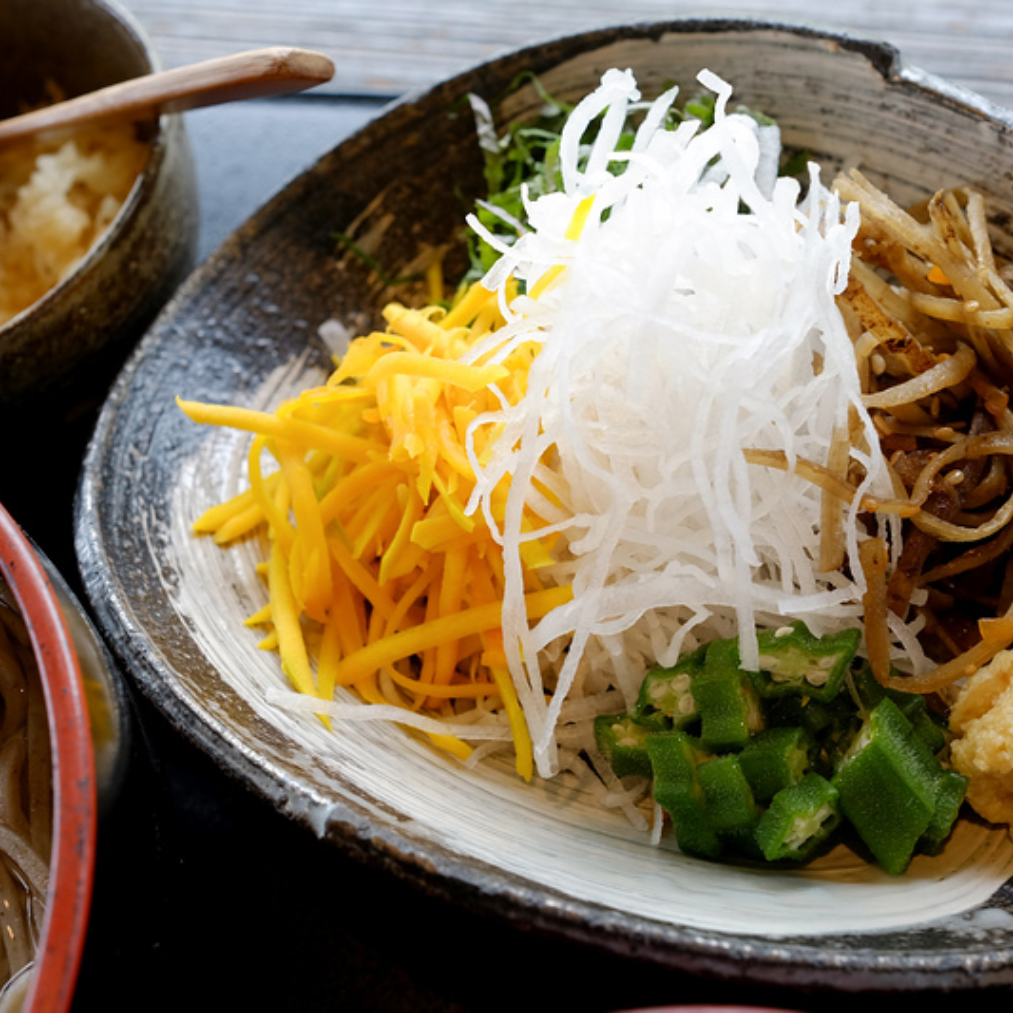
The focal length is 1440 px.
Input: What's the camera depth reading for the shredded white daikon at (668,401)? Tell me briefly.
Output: Its depth is about 21.2 cm.
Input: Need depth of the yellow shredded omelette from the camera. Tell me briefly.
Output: Estimated at 22.0 cm.
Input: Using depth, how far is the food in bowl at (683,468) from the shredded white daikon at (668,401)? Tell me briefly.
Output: I get 1.0 cm.
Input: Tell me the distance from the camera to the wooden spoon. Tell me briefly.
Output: I'd estimate 26.4 cm.
